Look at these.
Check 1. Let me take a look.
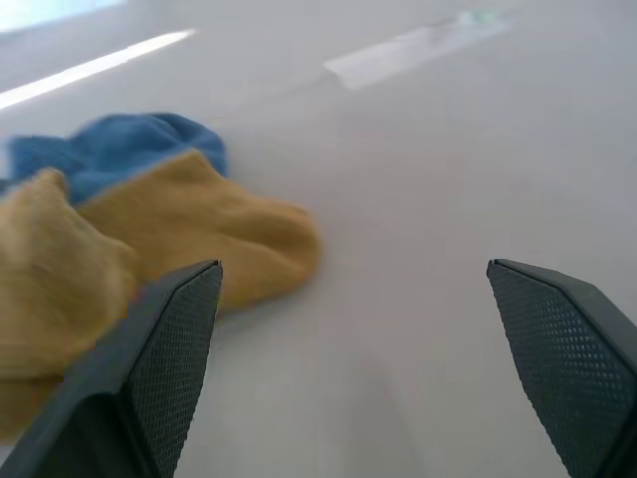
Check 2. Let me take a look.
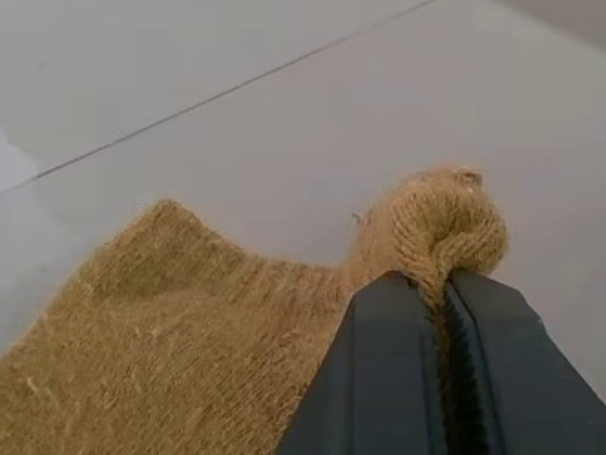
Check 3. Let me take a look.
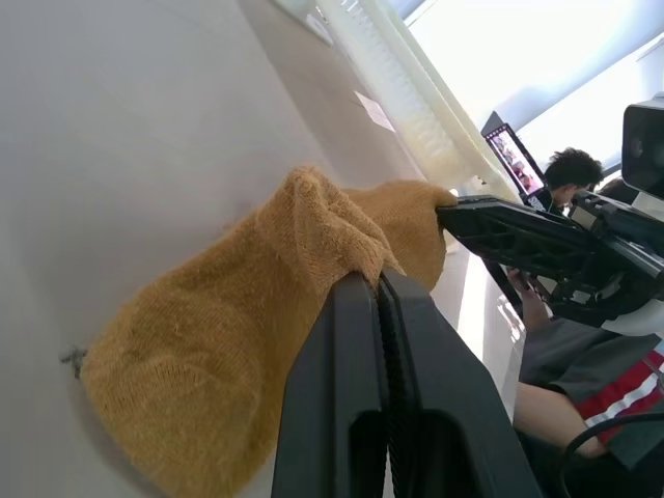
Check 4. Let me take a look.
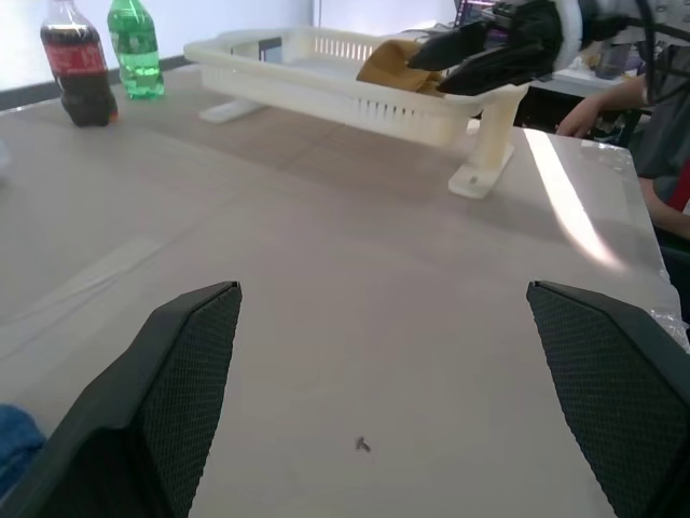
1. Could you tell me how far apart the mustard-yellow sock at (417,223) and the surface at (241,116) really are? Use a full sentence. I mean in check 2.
The actual distance between the mustard-yellow sock at (417,223) and the surface at (241,116) is close to 118 millimeters.
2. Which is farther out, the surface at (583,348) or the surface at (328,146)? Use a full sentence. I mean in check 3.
Checking the surface at (583,348) against the surface at (328,146), the farther from the camera turns out to be the surface at (583,348).
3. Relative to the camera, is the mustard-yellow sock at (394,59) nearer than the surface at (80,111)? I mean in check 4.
yes
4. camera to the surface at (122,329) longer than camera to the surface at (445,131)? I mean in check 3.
no
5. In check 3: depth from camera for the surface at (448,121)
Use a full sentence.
From the lens, the surface at (448,121) is about 314 millimeters away.
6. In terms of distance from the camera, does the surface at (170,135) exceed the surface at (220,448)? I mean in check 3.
yes
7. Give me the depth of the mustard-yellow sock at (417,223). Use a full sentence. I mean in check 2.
The depth at the mustard-yellow sock at (417,223) is 94 millimeters.
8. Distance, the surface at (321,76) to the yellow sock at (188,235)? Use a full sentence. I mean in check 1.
The Euclidean distance from the surface at (321,76) to the yellow sock at (188,235) measures 199 millimeters.
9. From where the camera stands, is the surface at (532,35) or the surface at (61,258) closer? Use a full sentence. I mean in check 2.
Of the surface at (61,258) and the surface at (532,35), the one nearer the lens is the surface at (61,258).
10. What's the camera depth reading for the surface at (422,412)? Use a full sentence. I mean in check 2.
The surface at (422,412) is at a depth of 64 millimeters.
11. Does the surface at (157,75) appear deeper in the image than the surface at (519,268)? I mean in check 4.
yes
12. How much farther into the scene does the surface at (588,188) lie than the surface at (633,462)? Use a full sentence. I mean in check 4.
Compared with the surface at (633,462), the surface at (588,188) is farther from the lens by 403 millimeters.
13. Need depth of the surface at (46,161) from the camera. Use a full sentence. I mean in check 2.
The distance from the camera to the surface at (46,161) is 185 millimeters.
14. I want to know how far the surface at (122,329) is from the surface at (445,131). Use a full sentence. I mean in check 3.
Between the surface at (122,329) and the surface at (445,131), the distance is 275 millimeters.
